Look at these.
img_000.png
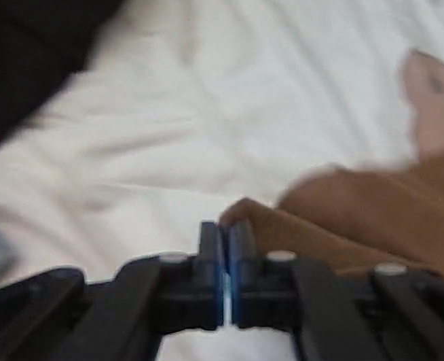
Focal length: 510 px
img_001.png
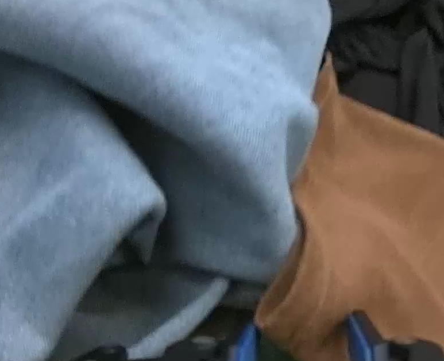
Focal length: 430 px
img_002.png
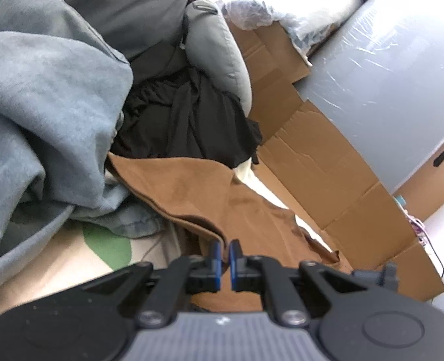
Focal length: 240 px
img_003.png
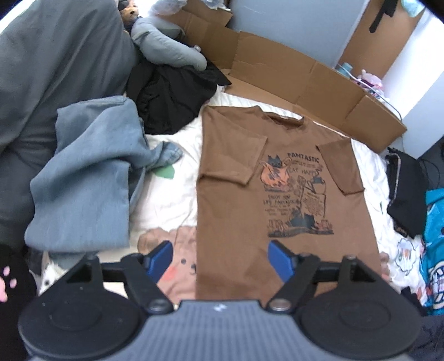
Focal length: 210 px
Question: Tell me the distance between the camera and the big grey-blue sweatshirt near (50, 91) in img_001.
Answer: Its depth is about 12.6 centimetres.

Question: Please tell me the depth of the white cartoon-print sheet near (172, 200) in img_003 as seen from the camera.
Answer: Depth: 47.5 centimetres.

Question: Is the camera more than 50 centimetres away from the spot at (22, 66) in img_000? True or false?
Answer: false

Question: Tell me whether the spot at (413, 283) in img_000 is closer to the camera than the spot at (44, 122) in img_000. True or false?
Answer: true

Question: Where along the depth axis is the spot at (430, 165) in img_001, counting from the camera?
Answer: Approximately 25.5 centimetres.

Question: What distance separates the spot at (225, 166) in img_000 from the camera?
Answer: 32.8 centimetres, roughly.

